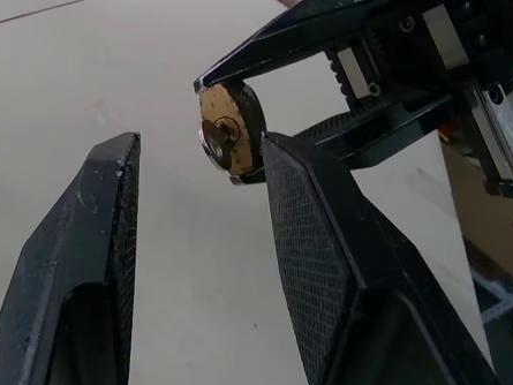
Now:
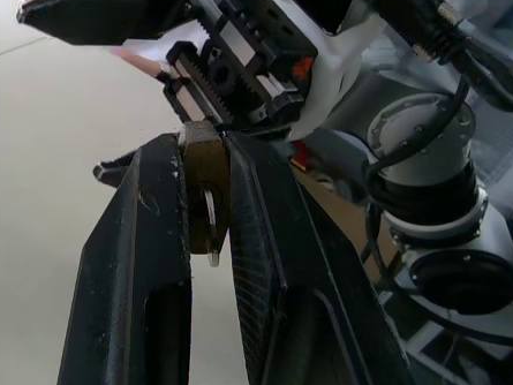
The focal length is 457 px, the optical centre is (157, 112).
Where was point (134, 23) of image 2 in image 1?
moved
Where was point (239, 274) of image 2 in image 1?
on the gripper
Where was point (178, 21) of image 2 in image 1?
moved
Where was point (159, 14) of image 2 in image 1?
moved
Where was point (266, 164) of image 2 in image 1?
on the gripper
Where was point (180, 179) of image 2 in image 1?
on the gripper
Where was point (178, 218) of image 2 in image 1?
on the gripper
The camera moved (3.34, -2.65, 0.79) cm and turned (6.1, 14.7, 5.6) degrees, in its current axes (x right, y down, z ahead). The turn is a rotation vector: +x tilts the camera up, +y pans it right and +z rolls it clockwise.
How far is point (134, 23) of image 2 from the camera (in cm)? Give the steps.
Same point in image 1: it moved, so can't triangulate
Depth ~ 19.1 cm
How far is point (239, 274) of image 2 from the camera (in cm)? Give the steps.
Same point in image 1: it moves with the camera, so can't triangulate
Depth ~ 7.3 cm
